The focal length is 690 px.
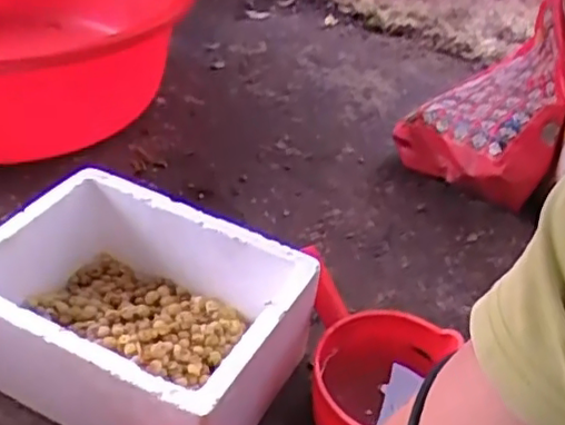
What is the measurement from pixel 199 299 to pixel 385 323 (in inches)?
9.68

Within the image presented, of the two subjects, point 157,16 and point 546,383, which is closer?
point 546,383

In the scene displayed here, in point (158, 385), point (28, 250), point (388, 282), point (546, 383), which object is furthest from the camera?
point (388, 282)

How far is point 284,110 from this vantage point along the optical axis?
1.467 m

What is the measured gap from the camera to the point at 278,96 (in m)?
1.522

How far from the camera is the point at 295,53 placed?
173.1 centimetres

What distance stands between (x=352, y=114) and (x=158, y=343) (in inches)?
32.41

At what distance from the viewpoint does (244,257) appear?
87.5 centimetres

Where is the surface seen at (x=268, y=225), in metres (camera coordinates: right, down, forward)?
(-0.024, 0.022, 1.177)

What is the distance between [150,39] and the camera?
125.8 centimetres

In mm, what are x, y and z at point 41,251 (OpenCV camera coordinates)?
(-301, 50, 866)

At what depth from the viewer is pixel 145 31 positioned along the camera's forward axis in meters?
1.207

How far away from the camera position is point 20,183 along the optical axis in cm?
119.2

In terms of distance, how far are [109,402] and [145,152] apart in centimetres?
68.4

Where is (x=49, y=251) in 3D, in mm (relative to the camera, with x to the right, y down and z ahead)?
(-296, 50, 880)

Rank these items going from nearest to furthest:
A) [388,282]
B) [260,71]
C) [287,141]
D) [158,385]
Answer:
[158,385] → [388,282] → [287,141] → [260,71]

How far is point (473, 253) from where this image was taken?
3.759 ft

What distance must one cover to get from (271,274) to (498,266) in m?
0.458

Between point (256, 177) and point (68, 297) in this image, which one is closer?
point (68, 297)

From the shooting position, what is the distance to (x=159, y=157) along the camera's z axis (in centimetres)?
129.6

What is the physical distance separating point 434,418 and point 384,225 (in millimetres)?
924

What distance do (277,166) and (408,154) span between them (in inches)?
9.79
